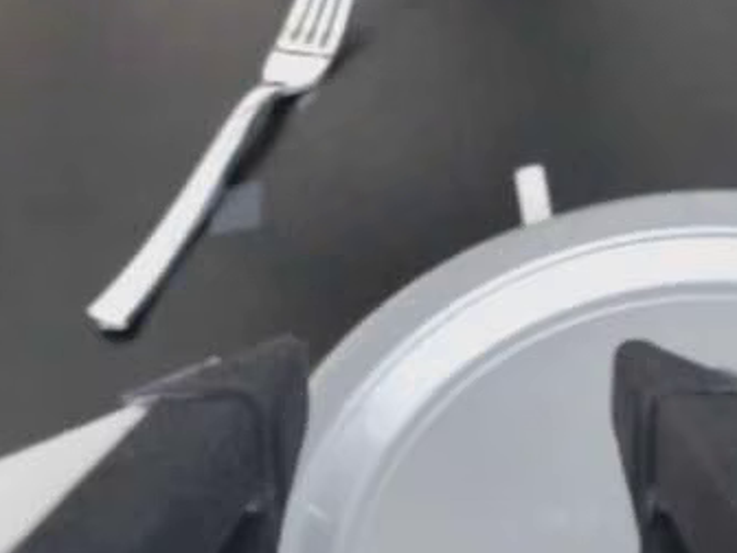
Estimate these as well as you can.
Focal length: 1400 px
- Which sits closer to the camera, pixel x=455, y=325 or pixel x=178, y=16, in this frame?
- Pixel x=455, y=325, I think.
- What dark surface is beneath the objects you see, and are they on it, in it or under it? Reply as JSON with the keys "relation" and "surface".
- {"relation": "on", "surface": "dark grey tabletop"}
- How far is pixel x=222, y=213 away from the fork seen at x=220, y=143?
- Best guess: 3 cm.
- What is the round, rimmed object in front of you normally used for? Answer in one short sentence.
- It is normally used for holding or serving food.
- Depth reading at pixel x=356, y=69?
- That's 55 cm.
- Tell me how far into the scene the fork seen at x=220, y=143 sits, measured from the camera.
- 53 cm or so.
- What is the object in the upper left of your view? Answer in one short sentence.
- It is a silver-white fork.
